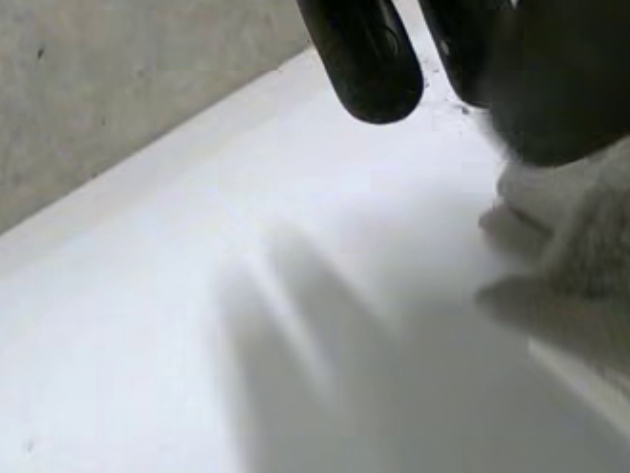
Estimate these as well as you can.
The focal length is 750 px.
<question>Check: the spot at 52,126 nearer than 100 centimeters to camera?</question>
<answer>yes</answer>
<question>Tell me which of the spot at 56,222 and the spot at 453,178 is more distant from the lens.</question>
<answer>spot at 56,222</answer>
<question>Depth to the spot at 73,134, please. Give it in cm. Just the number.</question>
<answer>59.8</answer>
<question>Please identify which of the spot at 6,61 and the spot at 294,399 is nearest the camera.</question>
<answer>spot at 294,399</answer>
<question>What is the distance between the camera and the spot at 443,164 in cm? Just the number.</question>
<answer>27.5</answer>
